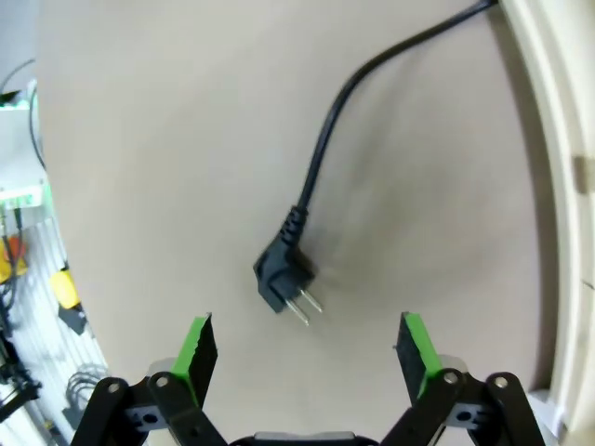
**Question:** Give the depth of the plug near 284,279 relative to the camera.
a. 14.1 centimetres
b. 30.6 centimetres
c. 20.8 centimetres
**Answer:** c.

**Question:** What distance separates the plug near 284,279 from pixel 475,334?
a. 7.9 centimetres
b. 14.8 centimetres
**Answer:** b.

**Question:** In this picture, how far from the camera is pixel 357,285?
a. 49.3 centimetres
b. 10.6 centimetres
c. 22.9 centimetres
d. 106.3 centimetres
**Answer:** c.

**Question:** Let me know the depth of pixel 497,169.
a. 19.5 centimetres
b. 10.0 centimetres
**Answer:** a.

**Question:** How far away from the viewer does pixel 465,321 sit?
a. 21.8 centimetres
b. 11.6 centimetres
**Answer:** a.

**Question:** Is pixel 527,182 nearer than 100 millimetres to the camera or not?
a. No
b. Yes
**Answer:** a.

